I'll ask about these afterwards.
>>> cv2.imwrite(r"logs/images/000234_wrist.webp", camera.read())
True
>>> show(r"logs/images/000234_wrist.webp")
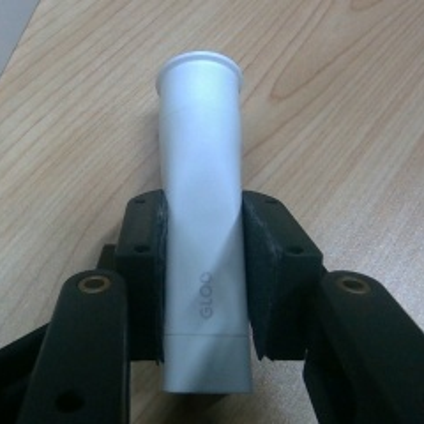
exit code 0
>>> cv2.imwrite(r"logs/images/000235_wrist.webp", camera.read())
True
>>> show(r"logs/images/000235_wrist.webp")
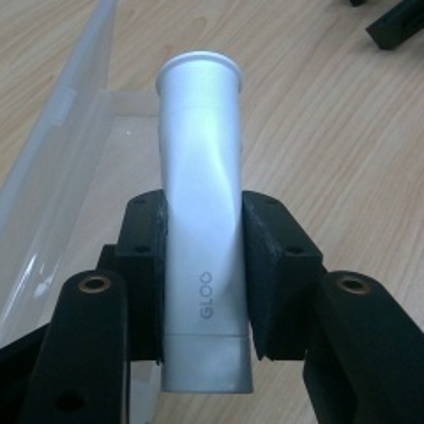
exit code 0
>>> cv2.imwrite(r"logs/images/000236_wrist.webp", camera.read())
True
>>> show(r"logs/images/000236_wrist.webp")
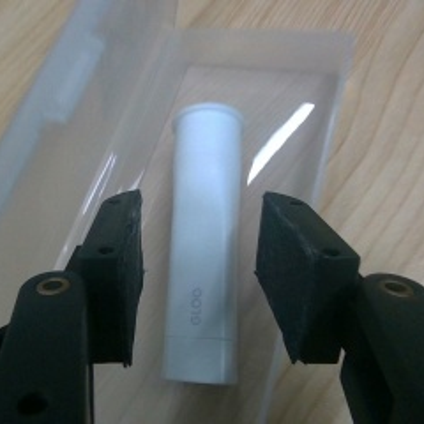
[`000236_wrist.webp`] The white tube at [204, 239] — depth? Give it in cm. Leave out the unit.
11.3
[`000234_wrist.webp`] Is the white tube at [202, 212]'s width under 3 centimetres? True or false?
True.
